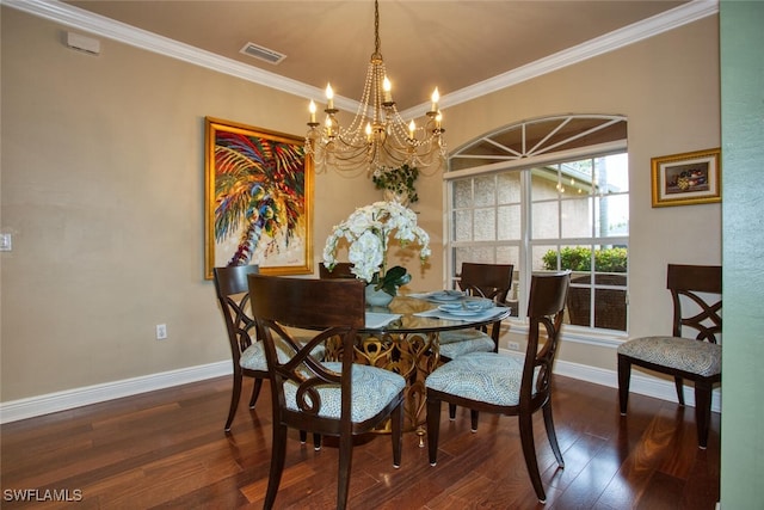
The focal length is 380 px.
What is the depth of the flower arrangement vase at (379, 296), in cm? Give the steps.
Edge pixels: (365, 297), (393, 297)
Actual size ≈ 15.7 cm
Size in pixels = 393 - 365 = 28 px
Depth = focal length * actual size / size in pixels = 380 * 15.7 / 28 = 213.1 cm
